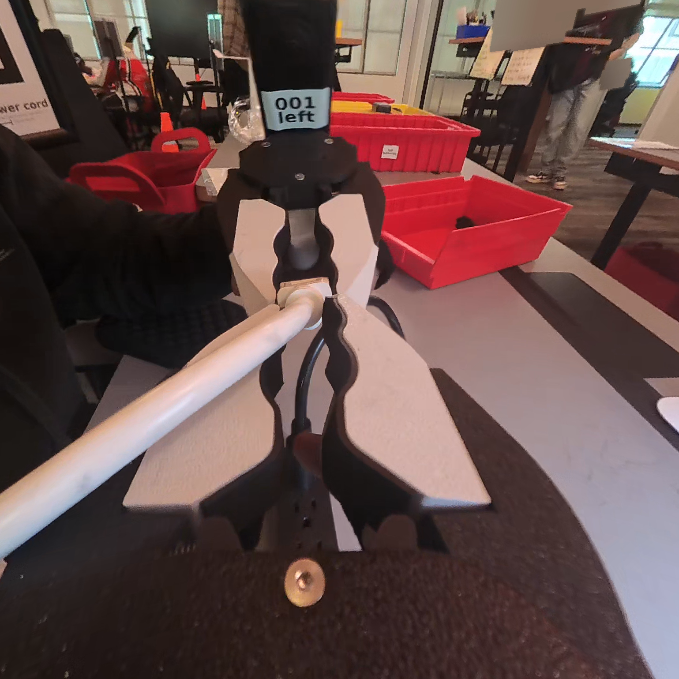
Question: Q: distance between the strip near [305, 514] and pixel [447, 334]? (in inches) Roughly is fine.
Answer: My estimate is 12 inches.

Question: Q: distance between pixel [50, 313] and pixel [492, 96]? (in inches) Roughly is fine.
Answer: My estimate is 169 inches.

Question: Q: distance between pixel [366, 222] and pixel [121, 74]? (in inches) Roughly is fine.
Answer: My estimate is 179 inches.

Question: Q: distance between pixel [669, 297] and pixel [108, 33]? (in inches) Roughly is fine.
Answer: My estimate is 180 inches.

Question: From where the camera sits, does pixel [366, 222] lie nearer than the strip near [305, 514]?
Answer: yes

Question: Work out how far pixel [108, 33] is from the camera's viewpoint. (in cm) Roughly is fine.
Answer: Estimated at 293 centimetres.

